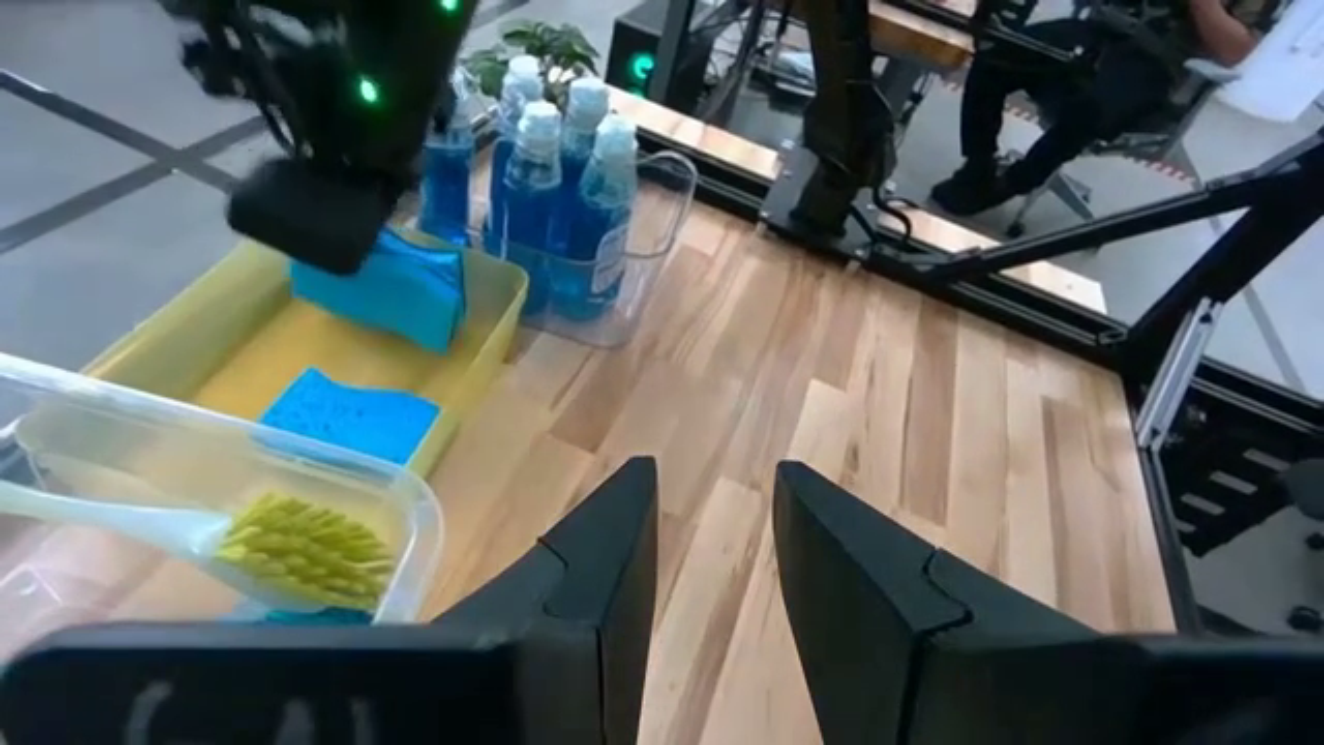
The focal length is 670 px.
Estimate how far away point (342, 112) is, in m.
0.33
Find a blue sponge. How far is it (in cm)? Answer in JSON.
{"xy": [402, 296], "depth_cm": 48.8}
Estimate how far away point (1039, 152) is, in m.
2.43
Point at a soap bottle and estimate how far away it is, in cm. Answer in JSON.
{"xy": [586, 286], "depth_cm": 54.8}
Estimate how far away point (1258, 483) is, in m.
0.71
